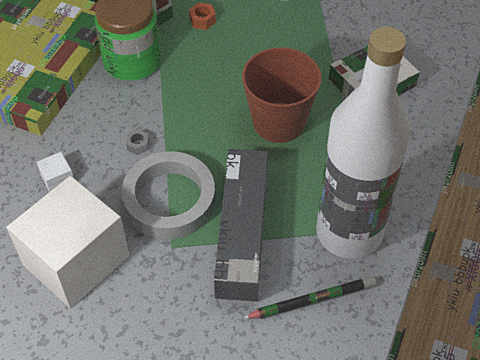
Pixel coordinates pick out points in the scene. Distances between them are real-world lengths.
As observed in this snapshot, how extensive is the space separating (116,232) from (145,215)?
6.1 cm

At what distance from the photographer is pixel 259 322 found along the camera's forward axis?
2.868 ft

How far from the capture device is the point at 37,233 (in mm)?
842

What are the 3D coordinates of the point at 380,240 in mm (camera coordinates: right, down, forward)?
(155, 67, 915)

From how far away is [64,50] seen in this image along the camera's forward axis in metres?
1.06

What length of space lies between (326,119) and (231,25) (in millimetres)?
204

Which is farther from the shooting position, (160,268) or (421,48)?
(421,48)

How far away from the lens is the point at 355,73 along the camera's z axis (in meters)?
1.04

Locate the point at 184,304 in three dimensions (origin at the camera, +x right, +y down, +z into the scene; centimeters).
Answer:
(-5.9, 13.3, 88.6)

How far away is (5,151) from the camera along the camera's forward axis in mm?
1005

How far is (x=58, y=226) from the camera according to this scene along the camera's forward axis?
2.778 feet

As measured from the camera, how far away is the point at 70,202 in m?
0.86

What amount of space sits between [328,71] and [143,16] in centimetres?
25.1

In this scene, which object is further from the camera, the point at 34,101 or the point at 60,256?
the point at 34,101

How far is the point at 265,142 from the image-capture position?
1.01 m

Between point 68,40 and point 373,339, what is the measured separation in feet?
1.77

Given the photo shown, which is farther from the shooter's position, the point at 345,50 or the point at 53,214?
the point at 345,50

